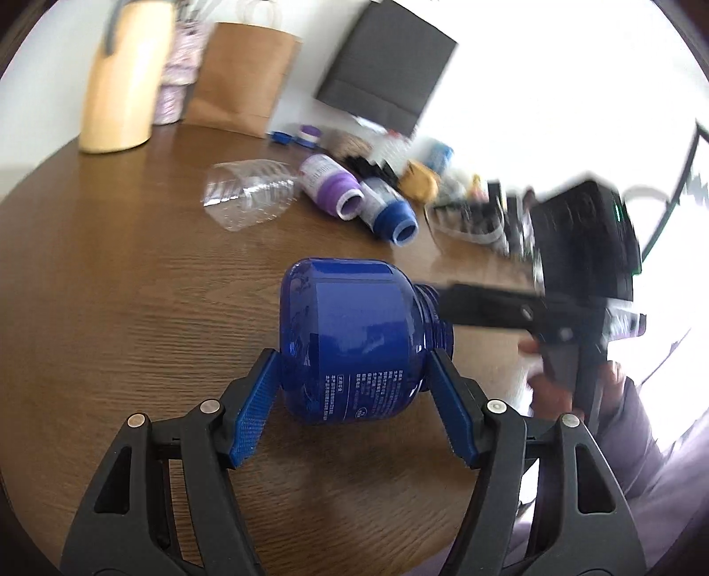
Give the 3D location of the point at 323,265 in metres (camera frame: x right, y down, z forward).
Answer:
(-0.013, -0.008, 0.128)

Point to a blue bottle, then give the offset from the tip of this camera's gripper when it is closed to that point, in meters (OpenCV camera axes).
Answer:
(390, 211), offset (0.049, -0.123, 0.203)

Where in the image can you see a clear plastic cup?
(248,195)

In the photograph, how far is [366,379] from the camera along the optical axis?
0.350ft

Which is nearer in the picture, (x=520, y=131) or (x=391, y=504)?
(x=391, y=504)

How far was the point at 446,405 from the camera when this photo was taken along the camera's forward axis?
0.089 metres

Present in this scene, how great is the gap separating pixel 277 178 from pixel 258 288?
0.385ft

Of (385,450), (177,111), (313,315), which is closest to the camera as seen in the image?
(313,315)

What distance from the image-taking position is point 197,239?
0.219 metres

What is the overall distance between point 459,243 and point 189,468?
1.859 feet

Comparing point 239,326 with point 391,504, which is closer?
point 391,504

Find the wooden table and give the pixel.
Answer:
(111, 288)

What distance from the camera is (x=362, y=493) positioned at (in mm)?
123

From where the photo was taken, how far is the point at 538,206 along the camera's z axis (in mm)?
174

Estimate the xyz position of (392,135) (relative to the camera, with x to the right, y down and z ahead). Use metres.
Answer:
(0.116, -0.412, 0.689)

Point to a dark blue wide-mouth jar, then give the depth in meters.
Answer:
(355, 341), 0.107 meters

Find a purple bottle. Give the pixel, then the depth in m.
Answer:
(330, 186), 0.323 m

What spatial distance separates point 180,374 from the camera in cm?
13.1

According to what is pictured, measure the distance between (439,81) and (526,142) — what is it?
1.834ft

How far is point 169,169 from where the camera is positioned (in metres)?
0.286

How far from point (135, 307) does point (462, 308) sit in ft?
0.653

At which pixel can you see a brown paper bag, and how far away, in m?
(242, 75), 0.427 m

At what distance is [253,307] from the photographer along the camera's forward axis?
195mm
